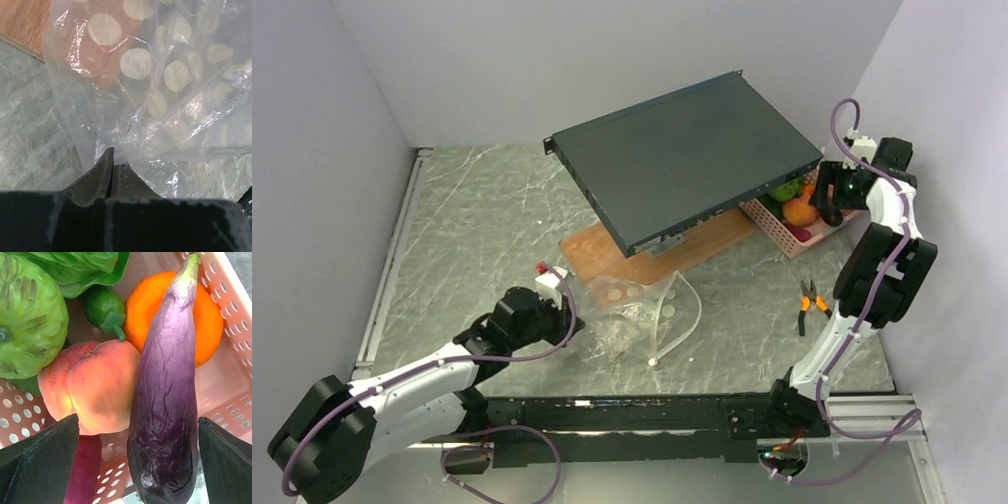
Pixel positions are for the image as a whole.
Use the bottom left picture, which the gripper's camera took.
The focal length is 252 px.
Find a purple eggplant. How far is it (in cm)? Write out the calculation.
Pixel: (166, 396)
Edges: (136, 382), (194, 383)
Size in the image = sqrt((194 - 136)^2 + (383 - 382)^2) = 58 px
Physical size ≈ 3.6 cm
Depth = focal length * physical size / size in the image = 252 * 3.6 / 58 = 15.6 cm
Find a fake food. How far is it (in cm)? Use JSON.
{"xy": [91, 385], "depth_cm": 16.1}
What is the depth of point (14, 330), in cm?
13.6
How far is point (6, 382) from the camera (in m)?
0.227
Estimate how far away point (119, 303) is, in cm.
18.8
